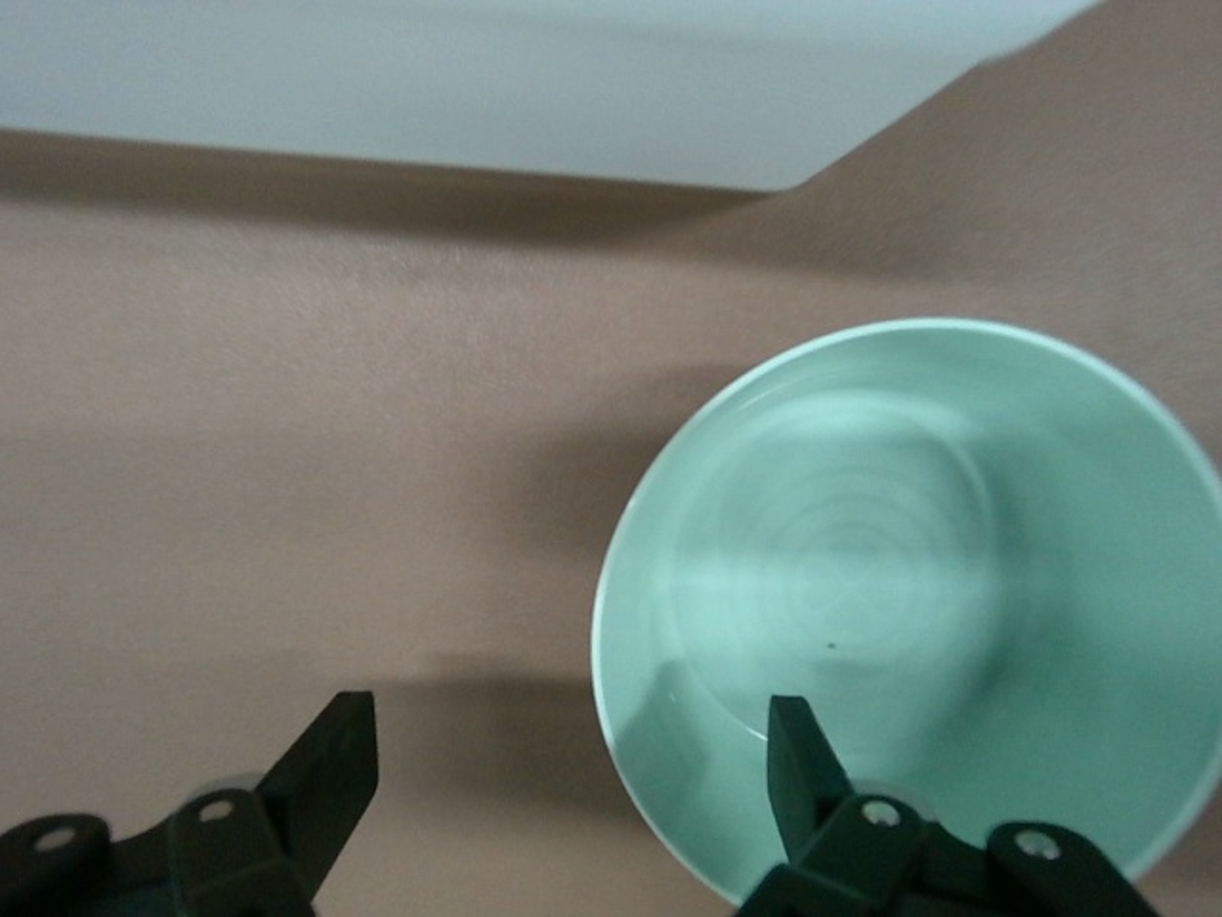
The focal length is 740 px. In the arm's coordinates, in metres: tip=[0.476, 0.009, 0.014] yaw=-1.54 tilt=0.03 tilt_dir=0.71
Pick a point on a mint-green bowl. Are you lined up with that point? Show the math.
Mint-green bowl: pixel (940, 530)
Going straight down, the gripper lands at: (577, 709)
Error right in the image ≈ 0.089 m
Error up in the image ≈ 0.043 m
Image right, in the arm's axes = (cos(yaw), sin(yaw)) = (cos(-1.54), sin(-1.54)) = (0.031, -1.000)
Image up, in the arm's axes = (-sin(yaw), cos(yaw)) = (1.000, 0.031)
Move = error right × image right + error up × image up = 0.089 × (0.031, -1.000) + 0.043 × (1.000, 0.031) = (0.046, -0.088) m
Goal = tip + move = (0.476, 0.009) + (0.046, -0.088) = (0.522, -0.079) m
Distance to move = √(0.046² + (-0.088)²) = 0.099 m
Lined up (within 0.02 m)? 0.099 ≥ 0.02, so no
